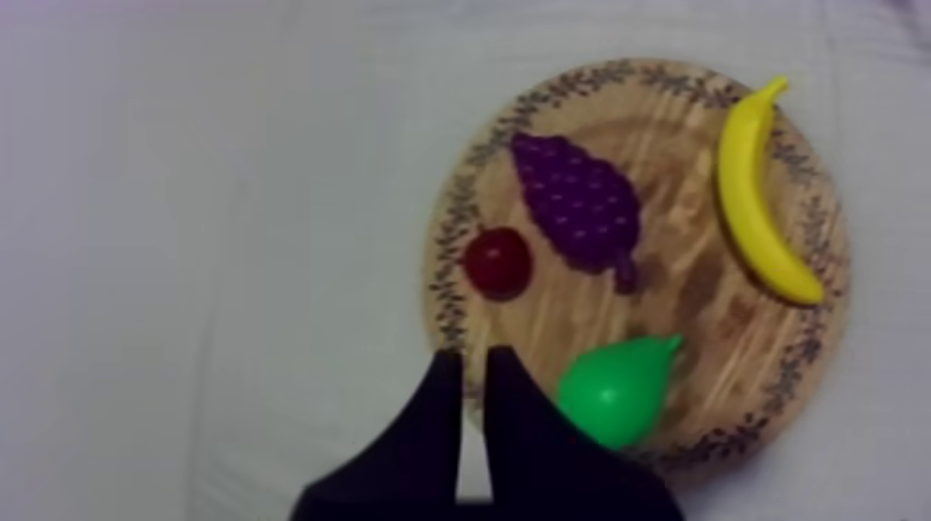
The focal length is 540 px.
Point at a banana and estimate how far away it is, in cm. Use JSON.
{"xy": [777, 265], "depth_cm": 30.8}
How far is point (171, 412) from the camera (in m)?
0.511
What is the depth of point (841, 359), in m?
0.307
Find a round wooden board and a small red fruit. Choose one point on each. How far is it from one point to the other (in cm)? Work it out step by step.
Round wooden board: pixel (637, 108), depth: about 40.0 cm
Small red fruit: pixel (496, 258), depth: about 38.6 cm
Difference across the image: about 16.7 cm
Depth difference = 40.0 - 38.6 = 1.4 cm
Distance = sqrt(difference across the image^2 + depth difference^2) = sqrt(16.7^2 + 1.4^2) = 16.8 cm
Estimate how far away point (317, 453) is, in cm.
47.0
